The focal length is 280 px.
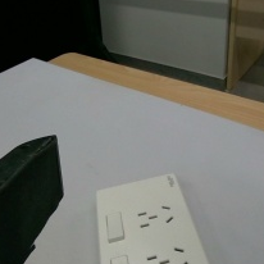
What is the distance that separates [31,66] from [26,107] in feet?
0.585

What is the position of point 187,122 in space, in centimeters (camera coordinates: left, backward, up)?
(-8.2, -40.2, 1.4)

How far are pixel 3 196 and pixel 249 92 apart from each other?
166.3 centimetres

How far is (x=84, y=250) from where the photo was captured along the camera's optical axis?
10.67 inches

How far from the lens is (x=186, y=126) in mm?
396

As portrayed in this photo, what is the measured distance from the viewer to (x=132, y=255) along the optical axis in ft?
0.766

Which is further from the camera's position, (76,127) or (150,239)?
(76,127)

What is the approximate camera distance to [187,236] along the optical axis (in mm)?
238

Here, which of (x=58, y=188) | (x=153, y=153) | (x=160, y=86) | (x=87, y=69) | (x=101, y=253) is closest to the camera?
(x=58, y=188)

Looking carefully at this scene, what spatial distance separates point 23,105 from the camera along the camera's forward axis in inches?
19.86

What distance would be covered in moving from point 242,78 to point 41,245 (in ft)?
5.485

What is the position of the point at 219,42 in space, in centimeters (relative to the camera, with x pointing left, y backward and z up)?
(-47.9, -146.5, 48.7)

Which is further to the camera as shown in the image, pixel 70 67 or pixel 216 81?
pixel 216 81

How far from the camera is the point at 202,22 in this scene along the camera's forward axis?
1.456 metres

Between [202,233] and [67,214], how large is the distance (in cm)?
14.3

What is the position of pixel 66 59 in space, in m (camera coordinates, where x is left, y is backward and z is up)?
(0.156, -0.689, 0.175)

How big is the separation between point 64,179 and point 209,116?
22.0cm

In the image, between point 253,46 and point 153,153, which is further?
point 253,46

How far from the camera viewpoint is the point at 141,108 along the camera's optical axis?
0.447m

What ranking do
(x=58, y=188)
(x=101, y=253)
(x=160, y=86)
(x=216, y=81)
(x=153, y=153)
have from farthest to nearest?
(x=216, y=81), (x=160, y=86), (x=153, y=153), (x=101, y=253), (x=58, y=188)

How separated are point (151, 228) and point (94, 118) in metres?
0.234

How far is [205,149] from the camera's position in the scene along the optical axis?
0.352 meters

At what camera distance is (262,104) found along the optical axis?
0.445 metres
